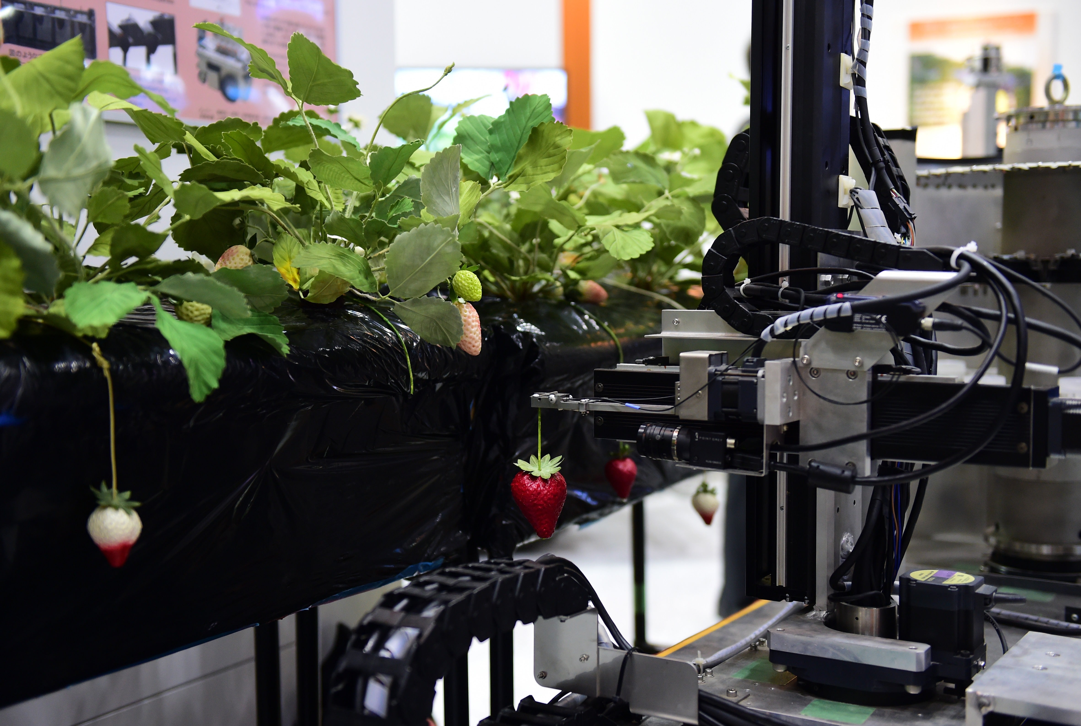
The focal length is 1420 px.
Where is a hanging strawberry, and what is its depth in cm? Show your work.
Location: (112, 501)
Edges: (95, 343), (117, 566)
Apparent size = √((117 − 95)² + (566 − 343)²) = 224 px
Physical size ≈ 13.3 cm
Depth = focal length × physical size ÷ apparent size = 1420 × 13.3 ÷ 224 = 84.3 cm
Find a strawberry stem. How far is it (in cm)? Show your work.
Location: (111, 411)
Edges: (96, 343), (115, 497)
Apparent size = √((115 − 96)² + (497 − 343)²) = 155 px
Physical size ≈ 9.3 cm
Depth = focal length × physical size ÷ apparent size = 1420 × 9.3 ÷ 155 = 85.2 cm
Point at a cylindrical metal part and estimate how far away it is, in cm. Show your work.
Location: (866, 620)
Edges: (834, 617), (896, 622)
Apparent size = √((896 − 834)² + (622 − 617)²) = 62 px
Physical size ≈ 4.5 cm
Depth = focal length × physical size ÷ apparent size = 1420 × 4.5 ÷ 62 = 103.1 cm
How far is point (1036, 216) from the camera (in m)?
1.463
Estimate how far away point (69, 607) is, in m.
0.860
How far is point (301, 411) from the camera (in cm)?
99.1
